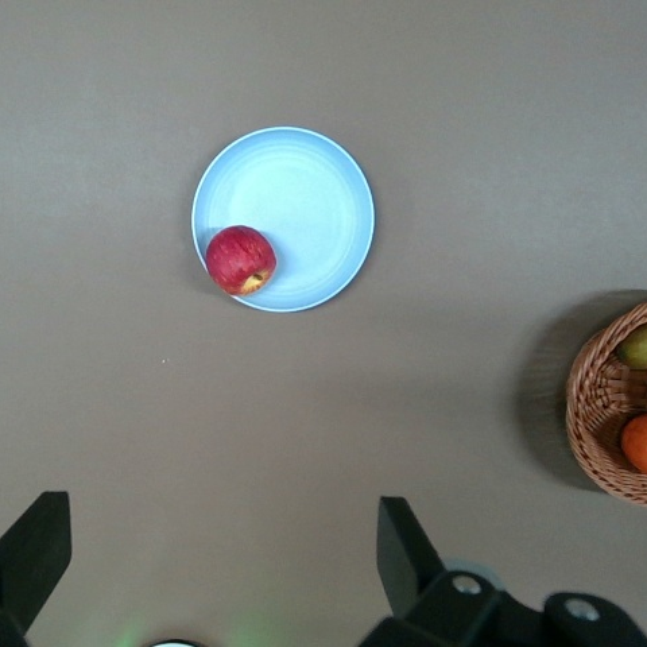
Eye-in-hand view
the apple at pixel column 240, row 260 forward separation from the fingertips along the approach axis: 38.2 centimeters
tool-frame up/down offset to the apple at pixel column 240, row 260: up by 9.9 centimeters
